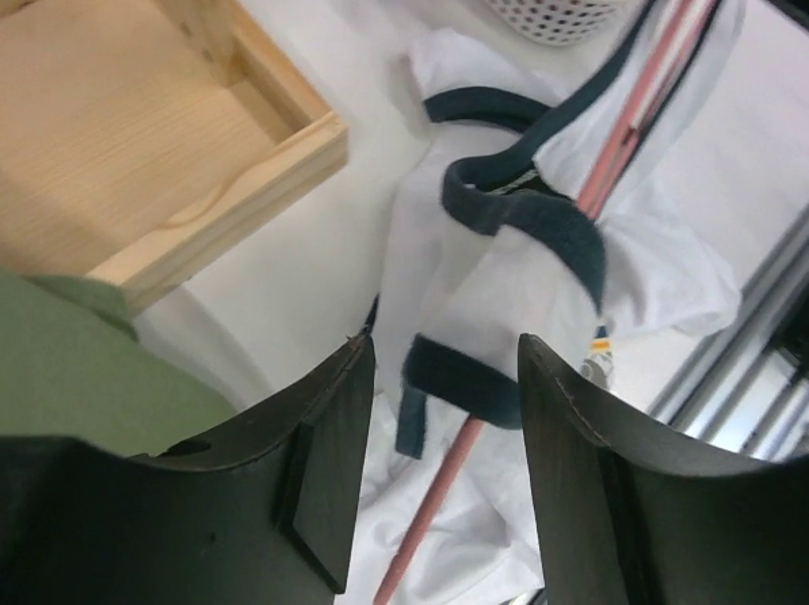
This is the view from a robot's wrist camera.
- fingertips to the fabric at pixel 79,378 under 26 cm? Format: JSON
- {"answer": true}
